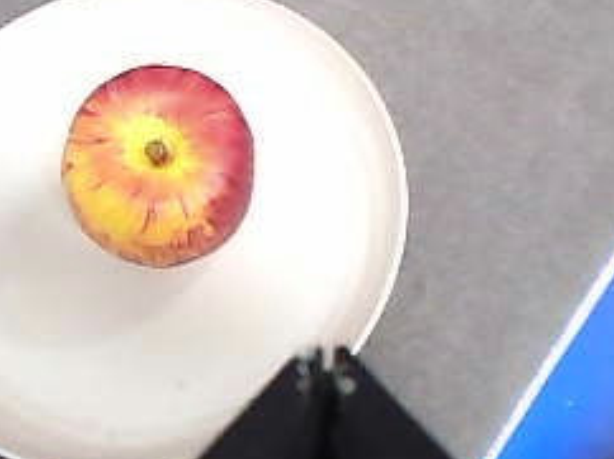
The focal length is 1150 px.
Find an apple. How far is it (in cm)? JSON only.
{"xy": [161, 140], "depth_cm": 40.8}
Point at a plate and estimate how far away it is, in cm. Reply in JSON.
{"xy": [87, 366], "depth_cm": 43.1}
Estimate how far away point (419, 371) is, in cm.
42.7
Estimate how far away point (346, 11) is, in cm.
49.3
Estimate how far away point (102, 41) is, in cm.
47.9
